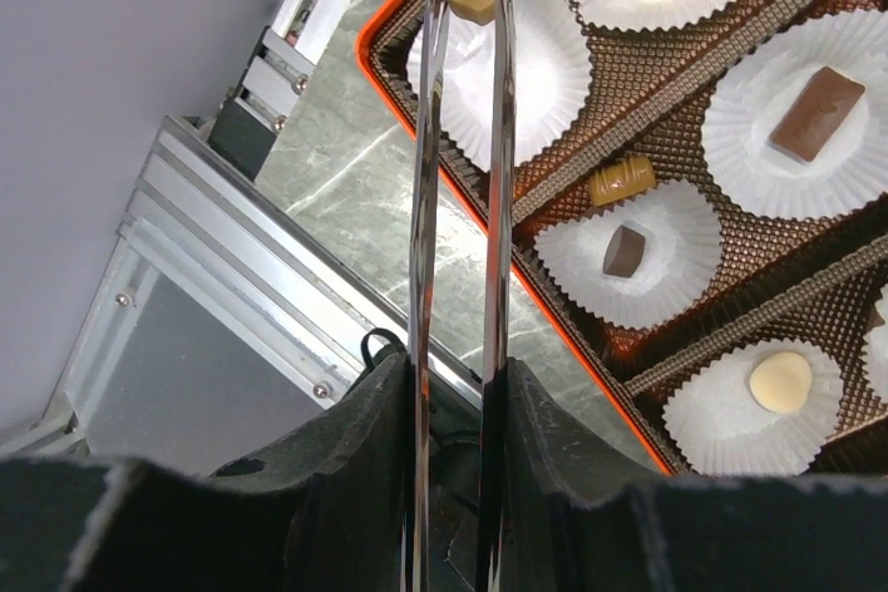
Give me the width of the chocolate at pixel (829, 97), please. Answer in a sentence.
The chocolate at pixel (829, 97) has a width of 0.022 m.
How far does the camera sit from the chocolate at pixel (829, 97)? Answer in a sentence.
Along the camera's viewing axis, the chocolate at pixel (829, 97) is 0.235 m out.
